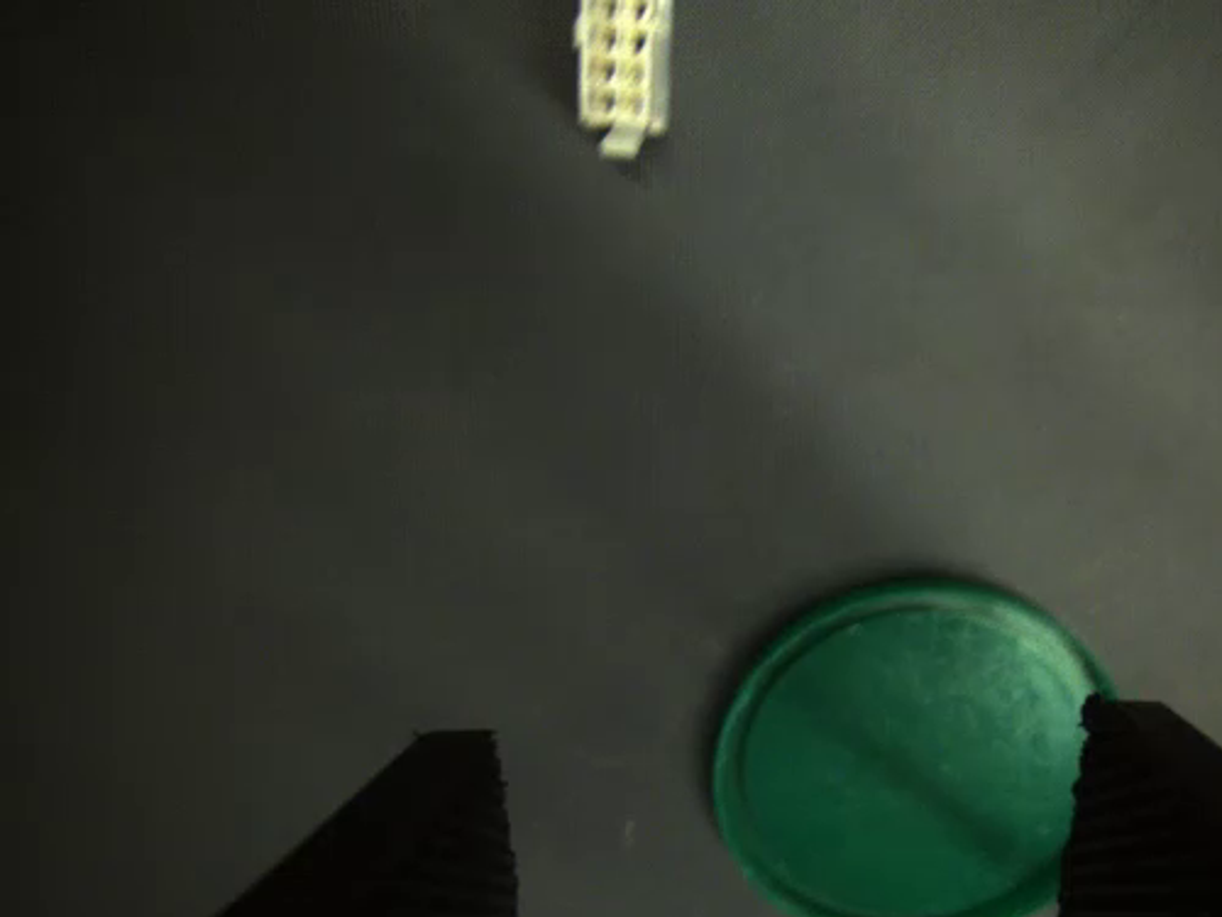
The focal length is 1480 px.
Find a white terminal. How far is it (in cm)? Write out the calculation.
Position in the image: (621, 35)
Edge pixels: (580, 79), (668, 79)
Apparent size = 668 − 580 = 88 px
Physical size ≈ 1.3 cm
Depth = focal length × physical size ÷ apparent size = 1480 × 1.3 ÷ 88 = 21.9 cm
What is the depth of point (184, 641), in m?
0.26
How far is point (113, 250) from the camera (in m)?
0.24
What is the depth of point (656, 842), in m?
0.29
